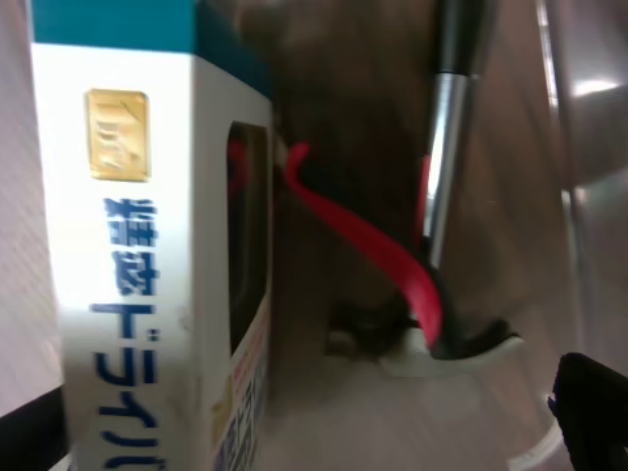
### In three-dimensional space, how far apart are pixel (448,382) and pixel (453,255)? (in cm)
5.4

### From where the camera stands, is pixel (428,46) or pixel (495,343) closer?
pixel (428,46)

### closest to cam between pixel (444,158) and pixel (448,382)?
pixel (444,158)

